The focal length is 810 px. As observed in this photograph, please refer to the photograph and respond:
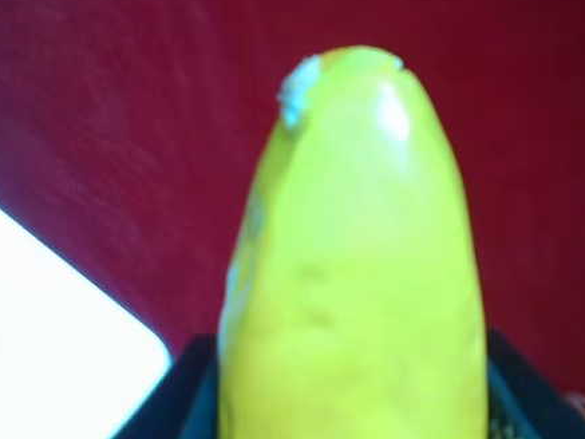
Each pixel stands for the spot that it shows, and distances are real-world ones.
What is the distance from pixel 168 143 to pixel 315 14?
0.248 ft

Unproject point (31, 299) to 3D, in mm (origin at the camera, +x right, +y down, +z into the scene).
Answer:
(-83, 25, 267)

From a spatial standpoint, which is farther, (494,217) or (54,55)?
(494,217)

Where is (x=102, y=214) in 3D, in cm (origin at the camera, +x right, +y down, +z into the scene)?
(-6.5, -0.2, 28.4)

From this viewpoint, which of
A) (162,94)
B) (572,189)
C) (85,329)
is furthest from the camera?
(572,189)

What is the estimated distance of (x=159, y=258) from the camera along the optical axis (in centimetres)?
28.7

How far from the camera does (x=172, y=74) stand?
294 mm

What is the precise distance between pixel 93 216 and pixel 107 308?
1.30 inches

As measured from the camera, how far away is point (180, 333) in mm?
285

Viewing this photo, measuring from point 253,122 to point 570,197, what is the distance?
13.0 centimetres

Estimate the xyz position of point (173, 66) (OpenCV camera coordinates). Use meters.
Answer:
(-0.043, -0.055, 0.294)

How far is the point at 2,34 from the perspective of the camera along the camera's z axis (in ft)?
0.93

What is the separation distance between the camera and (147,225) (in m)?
0.29

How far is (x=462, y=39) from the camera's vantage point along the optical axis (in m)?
0.32

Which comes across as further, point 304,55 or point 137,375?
point 304,55

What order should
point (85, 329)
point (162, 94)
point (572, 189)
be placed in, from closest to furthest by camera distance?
point (85, 329) < point (162, 94) < point (572, 189)

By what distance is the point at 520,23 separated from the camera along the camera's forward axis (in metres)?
0.33

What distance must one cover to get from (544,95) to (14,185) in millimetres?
204

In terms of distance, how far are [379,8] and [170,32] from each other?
0.08 metres

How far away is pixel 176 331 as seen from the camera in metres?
0.28

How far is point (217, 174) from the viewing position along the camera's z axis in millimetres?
294

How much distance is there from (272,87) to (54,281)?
0.10 meters

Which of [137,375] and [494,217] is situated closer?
[137,375]
